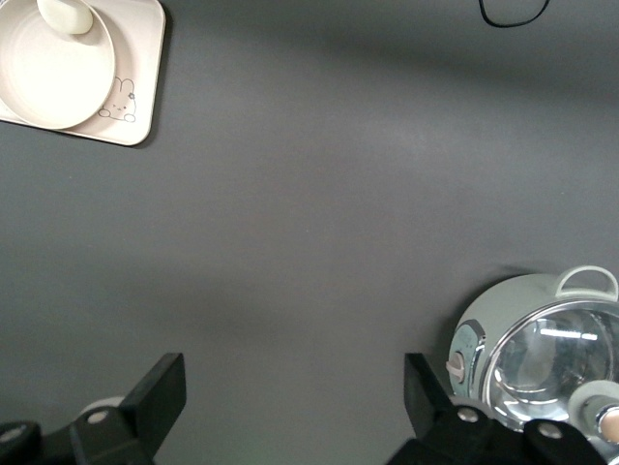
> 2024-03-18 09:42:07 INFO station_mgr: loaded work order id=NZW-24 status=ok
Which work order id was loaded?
NZW-24
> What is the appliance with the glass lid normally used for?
Cooking food
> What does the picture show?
A robot's black gripper is over a grey surface with a pale green pot with a clear lid at the lower right and a plate on a tray with a cartoon drawing at the upper left.
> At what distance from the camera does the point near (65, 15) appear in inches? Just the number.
20
